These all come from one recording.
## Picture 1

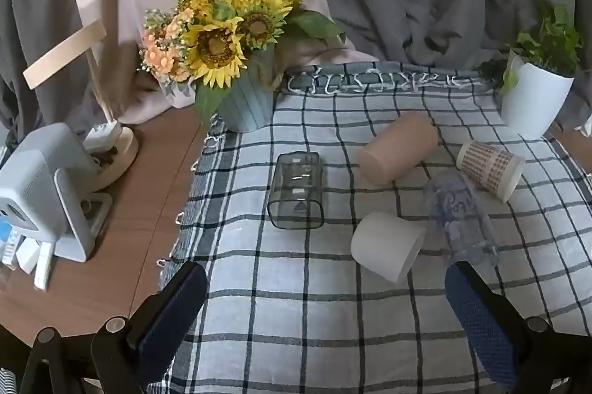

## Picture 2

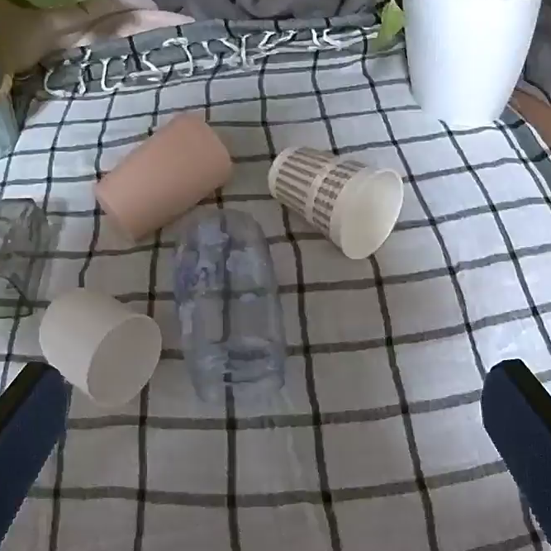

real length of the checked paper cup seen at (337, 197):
11.0 cm
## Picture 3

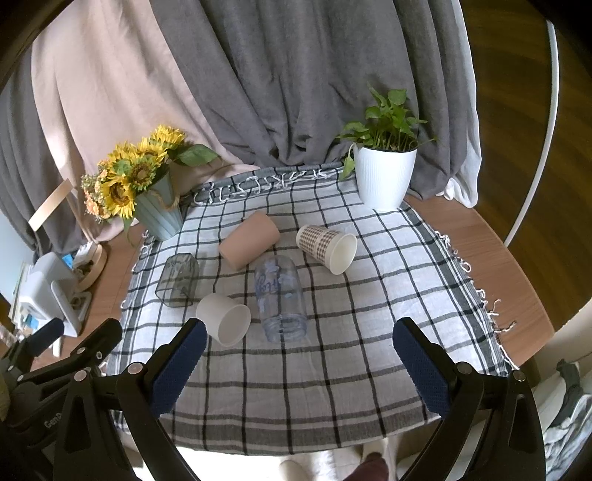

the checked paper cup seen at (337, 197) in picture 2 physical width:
6.1 cm
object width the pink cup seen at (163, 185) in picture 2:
6.9 cm
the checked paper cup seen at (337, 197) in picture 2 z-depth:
36.8 cm
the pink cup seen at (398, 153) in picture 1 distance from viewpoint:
39.0 cm
